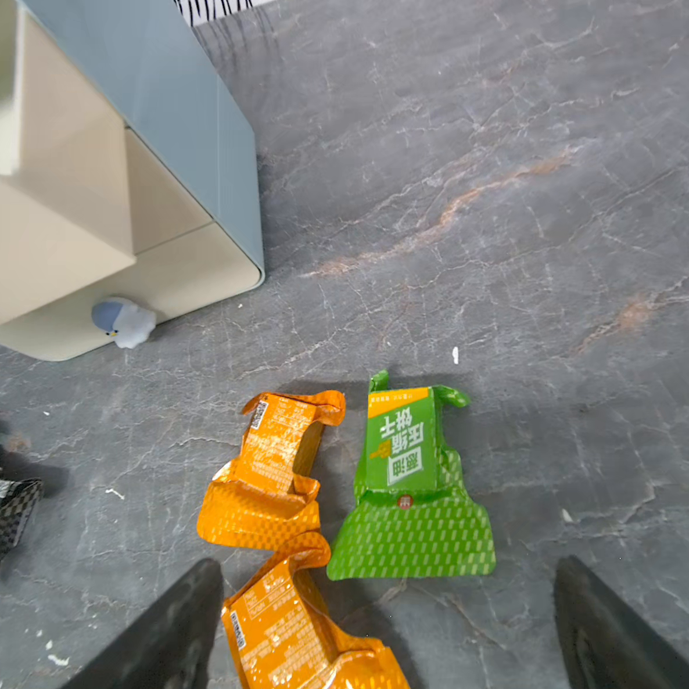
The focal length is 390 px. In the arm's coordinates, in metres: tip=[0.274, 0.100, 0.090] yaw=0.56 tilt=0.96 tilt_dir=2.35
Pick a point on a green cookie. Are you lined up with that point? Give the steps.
Green cookie: at (408, 488)
Where the gripper would land, going straight down: (442, 564)
Error right in the picture ≈ -0.012 m
Error up in the picture ≈ 0.026 m
Picture right, in the arm's axes = (cos(yaw), sin(yaw)) = (cos(0.56), sin(0.56)) = (0.847, 0.531)
Picture up, in the arm's axes = (-sin(yaw), cos(yaw)) = (-0.531, 0.847)
Move = error right * picture right + error up * picture up = -0.012 * (0.847, 0.531) + 0.026 * (-0.531, 0.847) = (-0.024, 0.016) m
Target = tip + move = (0.274, 0.100) + (-0.024, 0.016) = (0.250, 0.116) m
Length of the move = sqrt((-0.024)^2 + 0.016^2) = 0.029 m
Lined up (within 0.02 m)? 0.029 >= 0.02, so no
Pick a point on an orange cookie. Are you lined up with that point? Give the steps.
Orange cookie: at (296, 639)
Where the gripper would land, going straight down: (442, 564)
Error right in the picture ≈ -0.057 m
Error up in the picture ≈ -0.025 m
Picture right, in the arm's axes = (cos(yaw), sin(yaw)) = (cos(0.56), sin(0.56)) = (0.847, 0.531)
Picture up, in the arm's axes = (-sin(yaw), cos(yaw)) = (-0.531, 0.847)
Move = error right * picture right + error up * picture up = -0.057 * (0.847, 0.531) + (-0.025) * (-0.531, 0.847) = (-0.035, -0.051) m
Target = tip + move = (0.274, 0.100) + (-0.035, -0.051) = (0.239, 0.049) m
Length of the move = sqrt((-0.035)^2 + (-0.051)^2) = 0.062 m
Lined up (within 0.02 m)? 0.062 >= 0.02, so no
